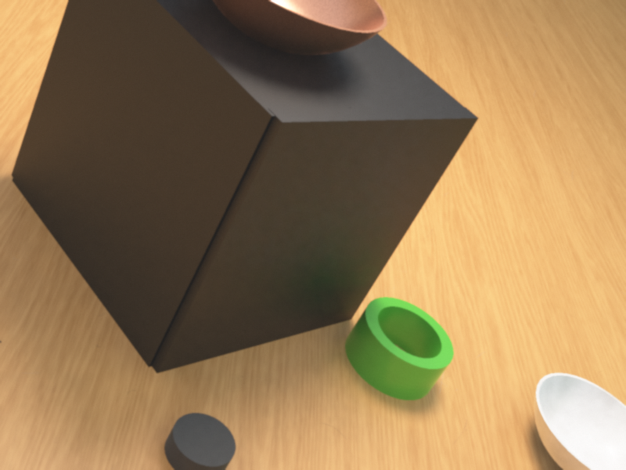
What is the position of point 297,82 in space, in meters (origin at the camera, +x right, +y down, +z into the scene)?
(-0.013, -0.125, 0.730)

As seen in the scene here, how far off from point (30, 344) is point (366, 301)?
41.1 cm

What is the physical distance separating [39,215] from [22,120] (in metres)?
0.176

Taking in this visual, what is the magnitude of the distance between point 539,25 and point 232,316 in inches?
79.60

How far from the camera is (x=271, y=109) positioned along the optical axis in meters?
0.667

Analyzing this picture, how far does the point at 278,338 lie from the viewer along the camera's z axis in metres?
0.906

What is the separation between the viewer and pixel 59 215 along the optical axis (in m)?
0.866

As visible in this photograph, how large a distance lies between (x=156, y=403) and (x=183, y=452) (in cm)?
7.1

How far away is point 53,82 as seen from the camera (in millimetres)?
848

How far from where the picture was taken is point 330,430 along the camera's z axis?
836mm

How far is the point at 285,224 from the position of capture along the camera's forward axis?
76.1 centimetres

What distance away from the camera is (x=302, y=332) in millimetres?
933

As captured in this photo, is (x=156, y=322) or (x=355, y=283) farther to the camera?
(x=355, y=283)

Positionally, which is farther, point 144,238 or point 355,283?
point 355,283

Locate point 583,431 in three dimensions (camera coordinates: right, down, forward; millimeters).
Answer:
(307, 223, 1013)

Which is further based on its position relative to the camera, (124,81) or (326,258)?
(326,258)

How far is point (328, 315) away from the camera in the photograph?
94.6 centimetres
